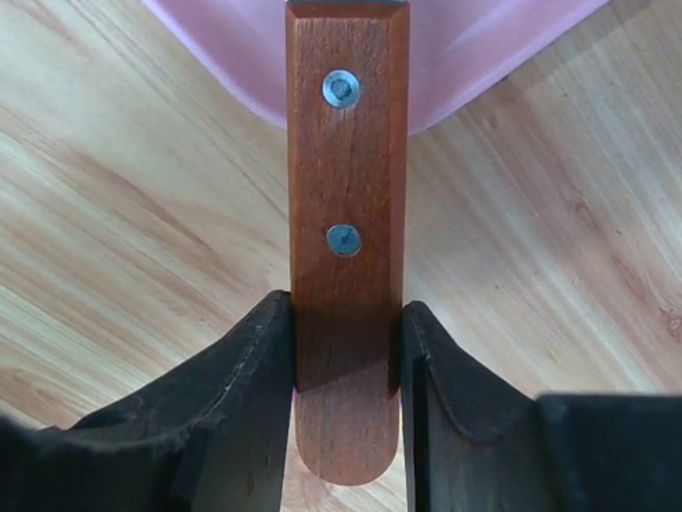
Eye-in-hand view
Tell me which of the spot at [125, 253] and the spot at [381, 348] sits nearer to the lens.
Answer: the spot at [381, 348]
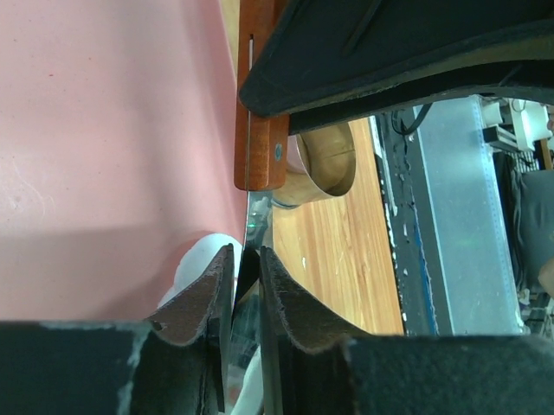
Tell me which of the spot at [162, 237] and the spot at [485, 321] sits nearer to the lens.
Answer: the spot at [162, 237]
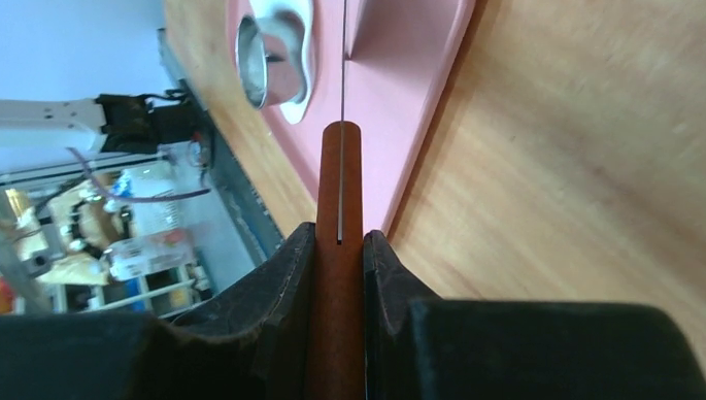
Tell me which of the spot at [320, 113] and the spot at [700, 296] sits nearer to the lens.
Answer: the spot at [700, 296]
